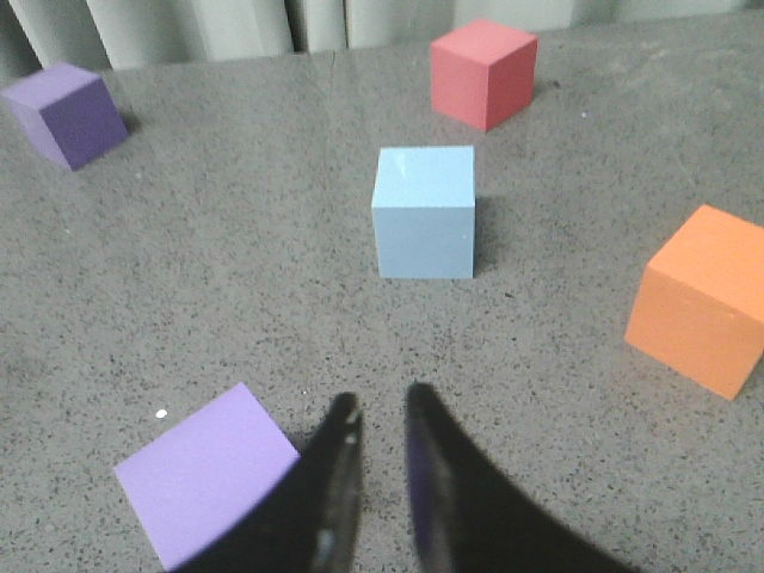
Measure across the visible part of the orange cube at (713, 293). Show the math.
Actual size ≈ 8.3 cm
Opposite edges: (672, 367), (753, 224)
Size in pixels = √((753 - 672)² + (367 - 224)²) = 164 px
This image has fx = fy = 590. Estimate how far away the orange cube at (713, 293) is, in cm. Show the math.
Depth = focal length · actual size / size in pixels = 590 · 8.3 / 164 = 29.9 cm
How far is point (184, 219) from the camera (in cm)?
44.3
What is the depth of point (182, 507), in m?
0.23
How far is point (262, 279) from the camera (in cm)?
39.1
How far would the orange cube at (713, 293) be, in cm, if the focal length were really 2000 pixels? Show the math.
Depth = focal length · actual size / size in pixels = 2000 · 8.3 / 164 = 101.2 cm
